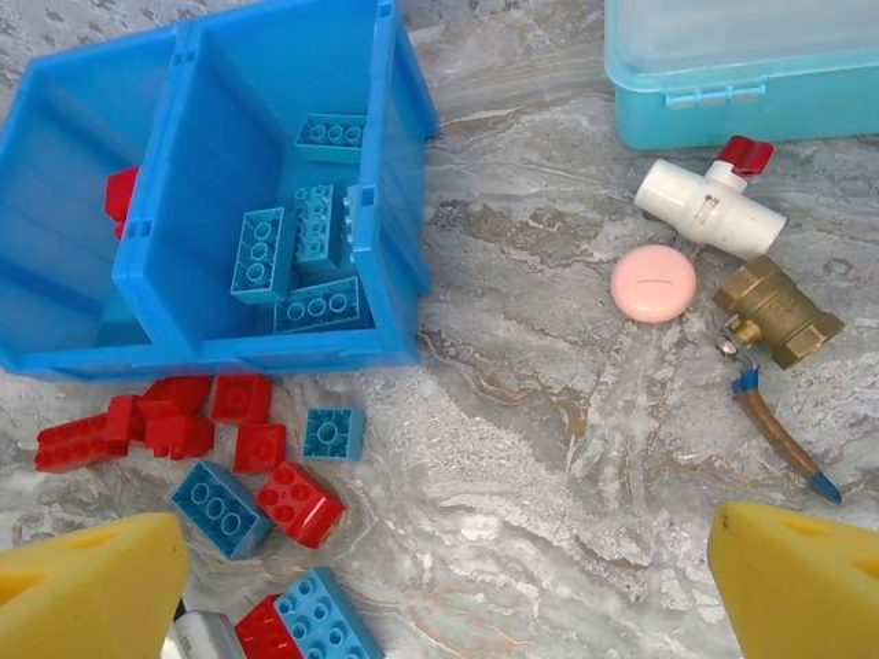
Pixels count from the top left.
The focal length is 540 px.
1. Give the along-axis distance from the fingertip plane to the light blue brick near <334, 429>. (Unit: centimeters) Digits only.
21.7
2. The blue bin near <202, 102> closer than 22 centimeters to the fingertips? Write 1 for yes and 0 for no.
0
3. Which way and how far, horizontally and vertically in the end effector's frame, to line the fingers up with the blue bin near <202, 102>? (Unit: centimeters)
16.4 to the left and 5.8 up
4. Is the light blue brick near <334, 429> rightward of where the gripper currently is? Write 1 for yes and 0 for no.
0
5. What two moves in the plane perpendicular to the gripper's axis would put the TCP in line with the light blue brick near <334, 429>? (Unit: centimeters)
6.9 to the left and 13.4 down
